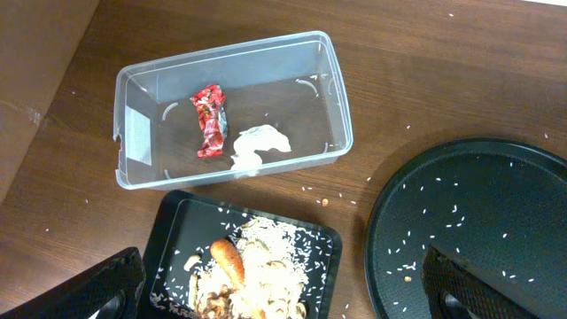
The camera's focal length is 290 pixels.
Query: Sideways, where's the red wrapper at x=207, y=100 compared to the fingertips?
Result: Just about 130 mm left.
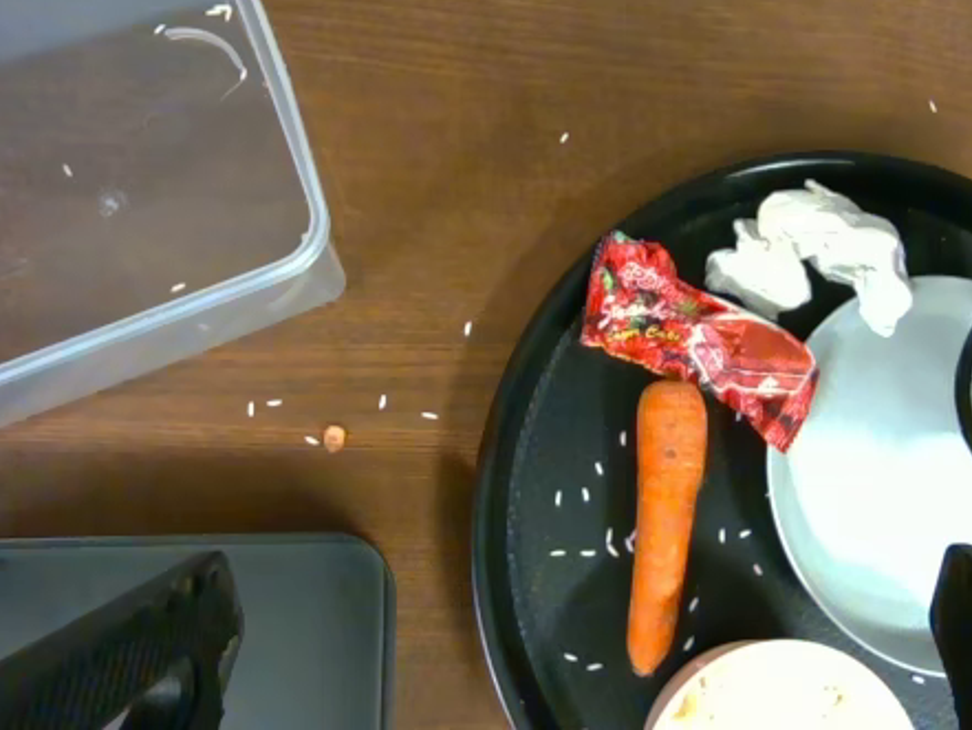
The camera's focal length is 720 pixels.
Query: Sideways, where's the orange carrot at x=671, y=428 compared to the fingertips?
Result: Just about 35 mm right.
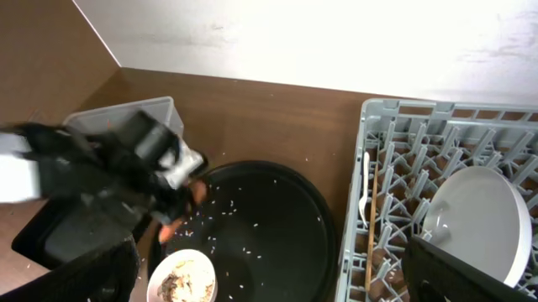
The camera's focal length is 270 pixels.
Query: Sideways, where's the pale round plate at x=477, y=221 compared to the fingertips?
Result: Just about 284 mm right.
